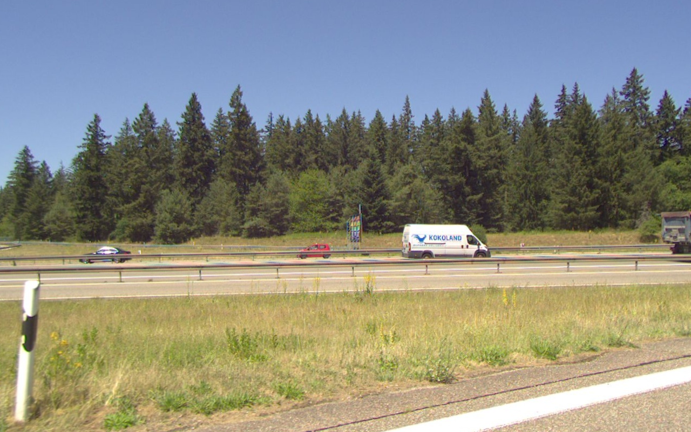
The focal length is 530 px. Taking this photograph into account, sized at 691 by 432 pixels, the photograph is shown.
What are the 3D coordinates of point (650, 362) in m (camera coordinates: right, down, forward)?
(3.43, 1.59, 6.16)

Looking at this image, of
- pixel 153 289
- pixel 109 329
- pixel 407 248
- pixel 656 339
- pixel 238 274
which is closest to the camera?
pixel 109 329

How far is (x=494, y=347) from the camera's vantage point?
663 cm

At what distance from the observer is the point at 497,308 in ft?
33.0

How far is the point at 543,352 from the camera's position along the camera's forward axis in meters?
6.54

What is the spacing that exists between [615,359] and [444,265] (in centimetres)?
2734

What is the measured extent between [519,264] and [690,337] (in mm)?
26853

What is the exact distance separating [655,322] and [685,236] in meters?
32.5

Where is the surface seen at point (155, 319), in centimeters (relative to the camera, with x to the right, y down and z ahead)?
(-337, 177, 918)

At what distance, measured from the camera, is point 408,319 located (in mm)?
8784

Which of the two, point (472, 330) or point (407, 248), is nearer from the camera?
point (472, 330)

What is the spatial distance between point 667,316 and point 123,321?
31.7ft

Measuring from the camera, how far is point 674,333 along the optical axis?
8.18 metres

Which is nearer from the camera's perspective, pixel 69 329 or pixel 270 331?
pixel 270 331

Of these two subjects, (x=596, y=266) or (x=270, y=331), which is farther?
(x=596, y=266)

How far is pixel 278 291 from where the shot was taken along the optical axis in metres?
17.4

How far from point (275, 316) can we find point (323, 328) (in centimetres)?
198

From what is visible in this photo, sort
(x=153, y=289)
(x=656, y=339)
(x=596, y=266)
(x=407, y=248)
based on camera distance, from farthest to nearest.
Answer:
(x=407, y=248), (x=596, y=266), (x=153, y=289), (x=656, y=339)

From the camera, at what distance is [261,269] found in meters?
31.7

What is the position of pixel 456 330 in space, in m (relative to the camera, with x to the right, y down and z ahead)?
(1.53, 1.53, 7.42)

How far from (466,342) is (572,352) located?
1.28 meters

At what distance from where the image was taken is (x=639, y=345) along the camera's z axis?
7.20m

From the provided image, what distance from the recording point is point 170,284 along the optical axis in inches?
886
